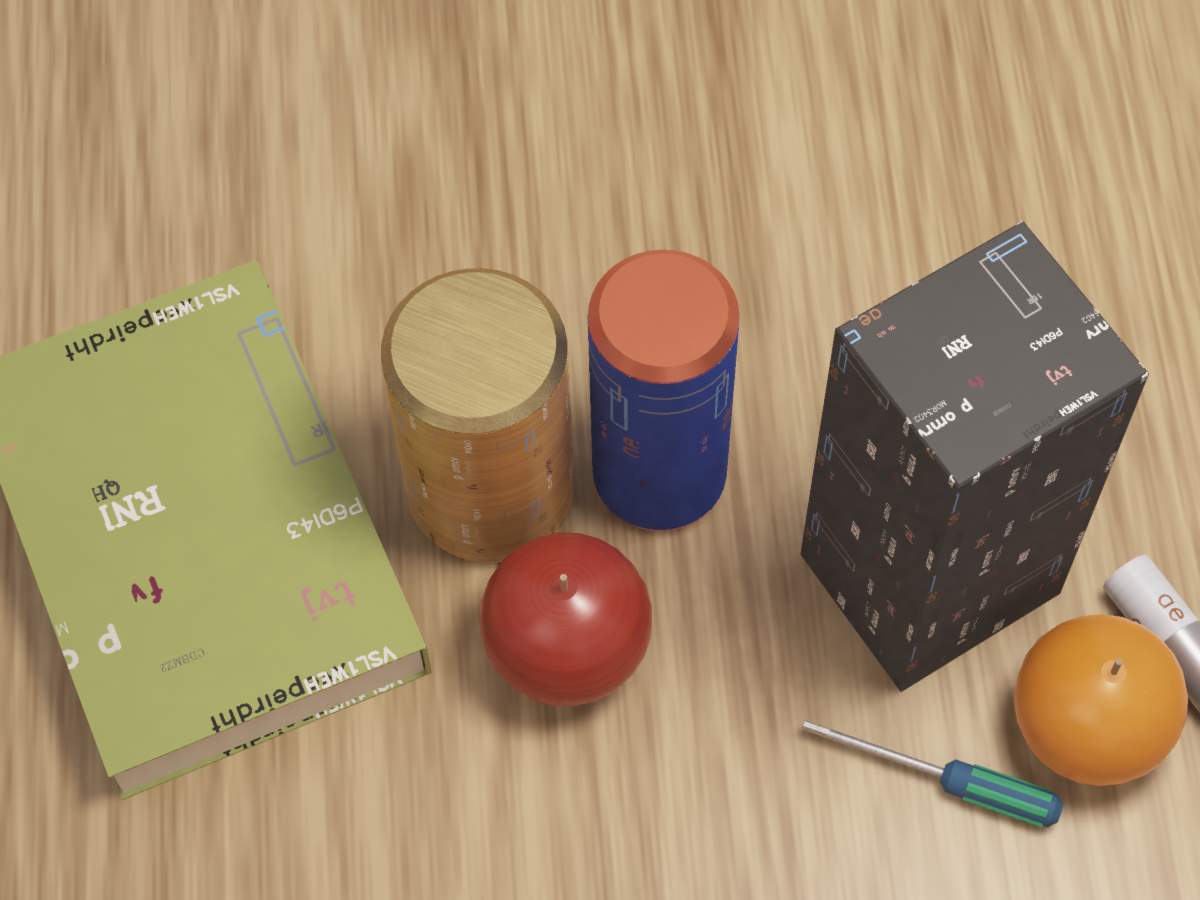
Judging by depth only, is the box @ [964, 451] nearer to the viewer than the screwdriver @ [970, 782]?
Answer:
Yes.
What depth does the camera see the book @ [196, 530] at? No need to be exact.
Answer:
95 cm.
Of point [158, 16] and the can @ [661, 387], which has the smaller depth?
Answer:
The can @ [661, 387].
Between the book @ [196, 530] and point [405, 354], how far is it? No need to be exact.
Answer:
13 cm.
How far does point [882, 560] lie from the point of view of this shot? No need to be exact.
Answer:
89 cm.
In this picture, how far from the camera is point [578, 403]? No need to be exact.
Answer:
100 cm.
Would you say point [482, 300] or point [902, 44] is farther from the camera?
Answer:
Point [902, 44].
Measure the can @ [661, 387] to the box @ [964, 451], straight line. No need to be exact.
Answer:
12 cm.
